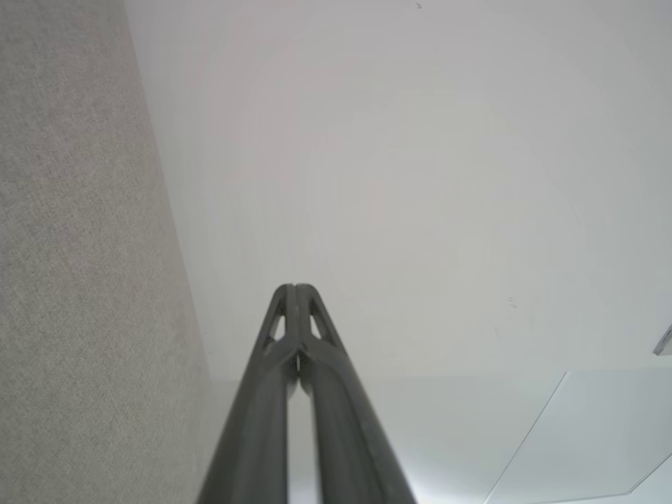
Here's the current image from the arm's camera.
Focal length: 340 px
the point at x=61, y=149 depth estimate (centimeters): 19.3
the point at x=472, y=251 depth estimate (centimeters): 63.6
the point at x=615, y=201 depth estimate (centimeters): 57.7
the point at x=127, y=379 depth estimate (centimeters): 26.5
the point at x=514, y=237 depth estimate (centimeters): 61.9
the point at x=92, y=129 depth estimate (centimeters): 22.5
